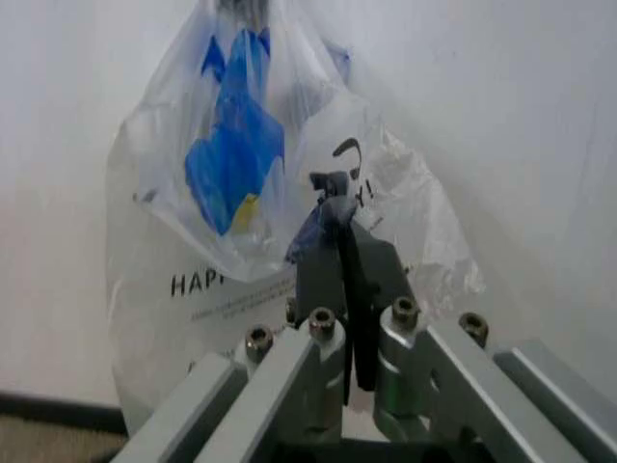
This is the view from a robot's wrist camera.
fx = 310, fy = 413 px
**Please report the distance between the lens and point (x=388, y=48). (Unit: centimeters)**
40

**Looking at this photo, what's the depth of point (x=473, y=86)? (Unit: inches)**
15

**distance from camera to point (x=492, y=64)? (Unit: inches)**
15

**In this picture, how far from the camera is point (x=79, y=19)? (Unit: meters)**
0.49

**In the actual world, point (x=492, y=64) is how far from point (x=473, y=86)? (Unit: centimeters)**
3

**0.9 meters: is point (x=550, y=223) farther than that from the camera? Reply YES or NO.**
NO

